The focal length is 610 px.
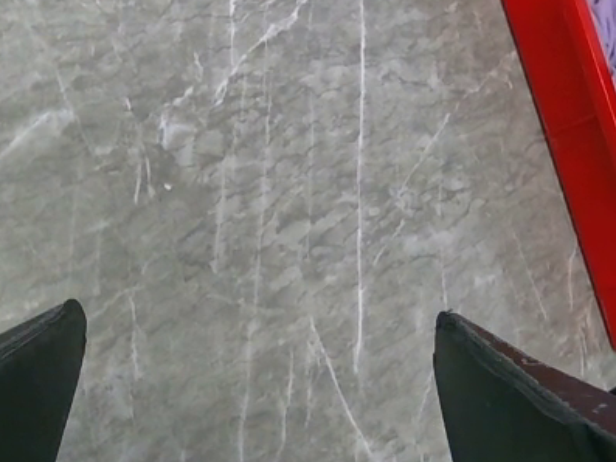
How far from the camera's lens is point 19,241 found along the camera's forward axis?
12.70 inches

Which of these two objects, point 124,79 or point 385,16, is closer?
point 124,79

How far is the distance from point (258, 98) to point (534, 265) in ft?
0.89

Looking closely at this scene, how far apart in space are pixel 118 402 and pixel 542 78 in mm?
435

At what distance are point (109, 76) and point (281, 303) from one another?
6.94 inches

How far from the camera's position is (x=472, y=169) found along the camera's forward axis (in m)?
0.50

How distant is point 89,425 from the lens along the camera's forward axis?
12.65 inches

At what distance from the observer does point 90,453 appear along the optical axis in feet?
1.05

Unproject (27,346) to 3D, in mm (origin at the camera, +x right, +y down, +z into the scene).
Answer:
(-54, 22, 113)

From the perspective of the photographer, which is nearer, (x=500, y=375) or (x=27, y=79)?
(x=500, y=375)

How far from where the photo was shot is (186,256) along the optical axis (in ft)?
1.21

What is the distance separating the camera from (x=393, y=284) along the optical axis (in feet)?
1.44

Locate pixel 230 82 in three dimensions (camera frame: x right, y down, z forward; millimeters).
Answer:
(-52, -98, 406)

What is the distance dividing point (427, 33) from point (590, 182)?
0.604 ft

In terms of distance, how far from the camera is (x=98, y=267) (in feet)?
1.12

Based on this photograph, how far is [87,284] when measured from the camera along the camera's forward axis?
336mm

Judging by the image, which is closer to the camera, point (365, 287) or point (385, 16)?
point (365, 287)

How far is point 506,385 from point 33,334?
0.09 m

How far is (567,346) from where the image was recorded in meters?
0.51

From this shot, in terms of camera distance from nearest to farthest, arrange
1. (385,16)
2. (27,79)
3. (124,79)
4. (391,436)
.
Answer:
(27,79) → (124,79) → (391,436) → (385,16)

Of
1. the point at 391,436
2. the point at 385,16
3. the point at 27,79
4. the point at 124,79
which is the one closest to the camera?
the point at 27,79

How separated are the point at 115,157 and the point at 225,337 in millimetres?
127

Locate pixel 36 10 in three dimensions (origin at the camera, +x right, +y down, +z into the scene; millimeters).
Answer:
(-159, -130, 352)
